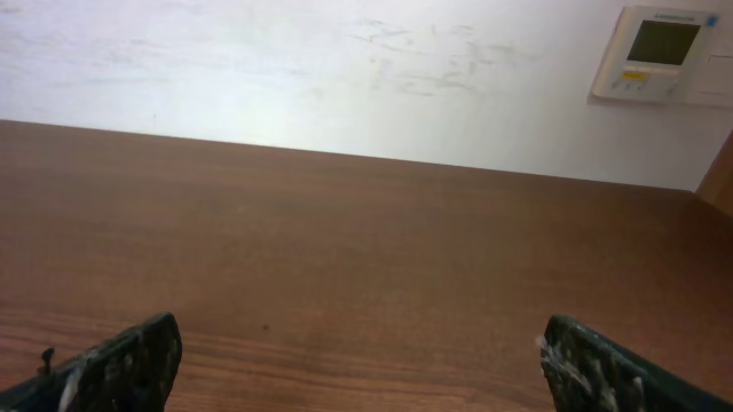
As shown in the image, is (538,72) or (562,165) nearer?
(538,72)

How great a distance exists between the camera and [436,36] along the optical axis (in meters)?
0.53

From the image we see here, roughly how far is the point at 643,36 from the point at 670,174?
25.2 cm

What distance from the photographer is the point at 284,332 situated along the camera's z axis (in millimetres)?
303

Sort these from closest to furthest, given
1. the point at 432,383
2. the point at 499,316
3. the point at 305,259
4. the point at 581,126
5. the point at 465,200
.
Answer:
the point at 432,383 < the point at 499,316 < the point at 305,259 < the point at 465,200 < the point at 581,126

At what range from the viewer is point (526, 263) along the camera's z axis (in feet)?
1.36

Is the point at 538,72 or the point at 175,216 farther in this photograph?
the point at 538,72

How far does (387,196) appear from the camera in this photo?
20.45 inches

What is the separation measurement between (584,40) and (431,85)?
0.733 feet

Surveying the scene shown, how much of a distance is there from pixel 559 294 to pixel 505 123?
12.18 inches

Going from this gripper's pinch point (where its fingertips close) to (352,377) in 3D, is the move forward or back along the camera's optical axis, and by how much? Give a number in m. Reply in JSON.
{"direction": "forward", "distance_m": 0.179}

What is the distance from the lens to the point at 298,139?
61.3 cm

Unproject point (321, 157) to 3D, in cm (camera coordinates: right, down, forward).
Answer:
(-6.9, -7.7, 61.0)

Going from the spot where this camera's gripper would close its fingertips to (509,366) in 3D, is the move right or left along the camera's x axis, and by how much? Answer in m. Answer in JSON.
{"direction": "right", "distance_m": 0.116}

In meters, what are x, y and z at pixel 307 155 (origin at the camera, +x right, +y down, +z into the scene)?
(-0.092, -0.081, 0.614)

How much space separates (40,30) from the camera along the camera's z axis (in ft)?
1.79

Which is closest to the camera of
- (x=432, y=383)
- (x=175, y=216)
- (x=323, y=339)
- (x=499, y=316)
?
(x=432, y=383)

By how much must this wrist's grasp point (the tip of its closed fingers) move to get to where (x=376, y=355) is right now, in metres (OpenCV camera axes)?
(0.010, 0.084, 0.198)

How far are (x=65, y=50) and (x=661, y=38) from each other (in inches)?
34.00

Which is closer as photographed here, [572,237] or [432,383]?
[432,383]

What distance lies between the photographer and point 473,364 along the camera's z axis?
293 mm

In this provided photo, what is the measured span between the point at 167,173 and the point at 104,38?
23.5 centimetres

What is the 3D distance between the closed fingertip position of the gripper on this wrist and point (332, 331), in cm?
22.7

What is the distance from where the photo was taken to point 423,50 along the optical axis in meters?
0.54

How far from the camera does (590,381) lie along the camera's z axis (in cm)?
7.7

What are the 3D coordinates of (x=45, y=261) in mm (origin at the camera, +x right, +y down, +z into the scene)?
(-299, 54, 346)

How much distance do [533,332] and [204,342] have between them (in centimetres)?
27.7
